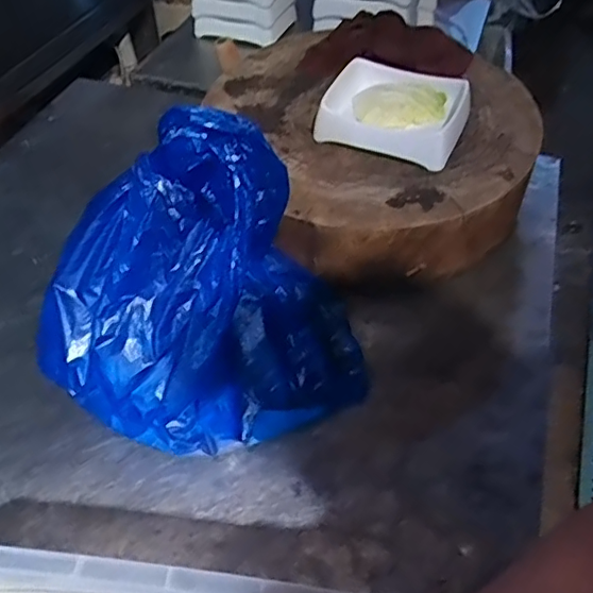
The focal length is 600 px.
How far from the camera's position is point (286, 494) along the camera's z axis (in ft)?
1.763

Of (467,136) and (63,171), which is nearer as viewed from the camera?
(467,136)

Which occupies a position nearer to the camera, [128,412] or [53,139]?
[128,412]

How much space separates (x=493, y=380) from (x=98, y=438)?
38.8cm

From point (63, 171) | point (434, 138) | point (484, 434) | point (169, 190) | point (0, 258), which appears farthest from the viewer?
point (63, 171)

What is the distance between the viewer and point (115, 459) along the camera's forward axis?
55.8cm

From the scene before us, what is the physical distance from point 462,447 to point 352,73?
1.412ft

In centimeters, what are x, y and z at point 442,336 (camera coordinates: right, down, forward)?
(15.1, 4.1, 62.1)

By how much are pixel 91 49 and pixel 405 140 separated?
124.3 cm

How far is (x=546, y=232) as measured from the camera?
731 millimetres

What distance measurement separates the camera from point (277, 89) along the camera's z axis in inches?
29.70

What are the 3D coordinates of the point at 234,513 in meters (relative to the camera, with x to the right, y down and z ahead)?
(-0.055, 0.192, 0.530)

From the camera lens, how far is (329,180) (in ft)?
2.169

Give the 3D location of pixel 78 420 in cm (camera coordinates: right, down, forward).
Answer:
(-21.2, 12.0, 58.0)

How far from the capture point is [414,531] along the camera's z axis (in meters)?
0.513

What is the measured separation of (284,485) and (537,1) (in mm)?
931

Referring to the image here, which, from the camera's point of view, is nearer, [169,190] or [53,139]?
[169,190]

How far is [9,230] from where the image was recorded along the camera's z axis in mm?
764

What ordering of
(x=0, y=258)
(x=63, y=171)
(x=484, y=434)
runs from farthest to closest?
(x=63, y=171)
(x=0, y=258)
(x=484, y=434)

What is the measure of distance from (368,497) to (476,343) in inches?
7.67

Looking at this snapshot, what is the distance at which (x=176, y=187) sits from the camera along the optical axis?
1.554 feet

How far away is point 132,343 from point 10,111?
1.073 meters

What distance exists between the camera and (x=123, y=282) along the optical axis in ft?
1.623
